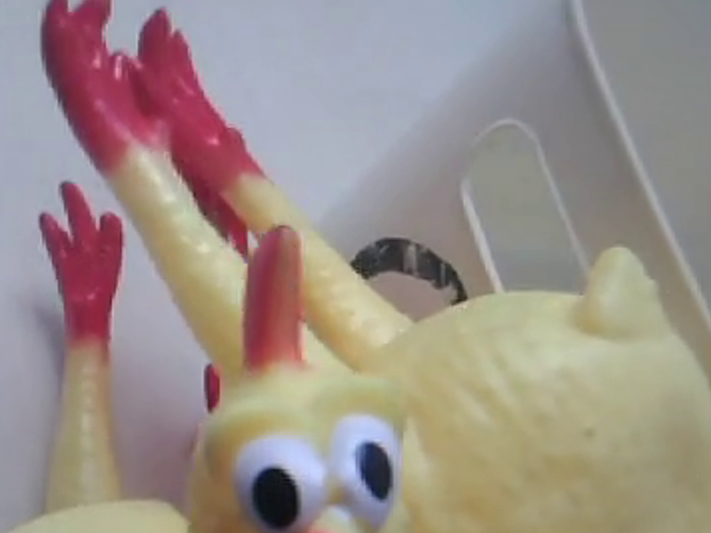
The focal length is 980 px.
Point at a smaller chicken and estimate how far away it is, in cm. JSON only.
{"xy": [294, 478], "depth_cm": 10.9}
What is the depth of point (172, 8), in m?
0.376
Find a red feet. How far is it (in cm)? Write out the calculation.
Pixel: (86, 256)
Opposite edges: (55, 270), (120, 253)
Size in pixels = √((120 - 55)² + (270 - 253)²) = 67 px
Physical size ≈ 1.9 cm
Depth = focal length × physical size / size in pixels = 980 × 1.9 / 67 = 27.8 cm
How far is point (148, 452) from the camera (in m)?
0.287
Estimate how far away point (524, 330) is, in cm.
18.5
